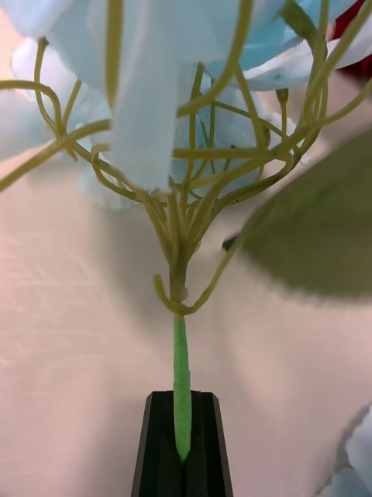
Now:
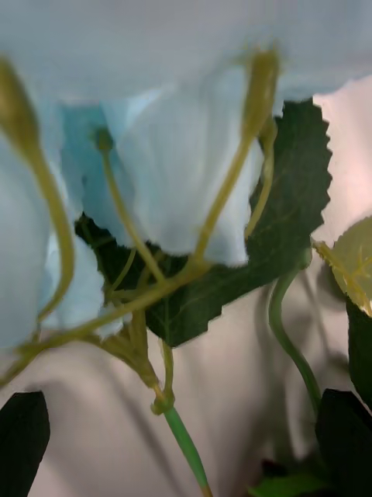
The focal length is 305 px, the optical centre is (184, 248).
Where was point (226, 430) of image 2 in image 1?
out of view
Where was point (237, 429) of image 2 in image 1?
out of view
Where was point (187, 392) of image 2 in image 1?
out of view
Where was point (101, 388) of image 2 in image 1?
out of view
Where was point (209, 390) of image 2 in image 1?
out of view
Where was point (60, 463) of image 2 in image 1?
out of view
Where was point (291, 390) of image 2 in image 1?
out of view
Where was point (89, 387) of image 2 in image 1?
out of view
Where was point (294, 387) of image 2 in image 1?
out of view
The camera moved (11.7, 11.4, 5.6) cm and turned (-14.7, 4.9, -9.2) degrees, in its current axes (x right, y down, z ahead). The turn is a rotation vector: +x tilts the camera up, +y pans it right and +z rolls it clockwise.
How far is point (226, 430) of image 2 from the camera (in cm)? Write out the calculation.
Match in image 1: out of view, so can't triangulate
Depth by eye ~ 11.9 cm
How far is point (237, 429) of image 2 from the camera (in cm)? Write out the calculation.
Match in image 1: out of view, so can't triangulate
Depth by eye ~ 12.0 cm
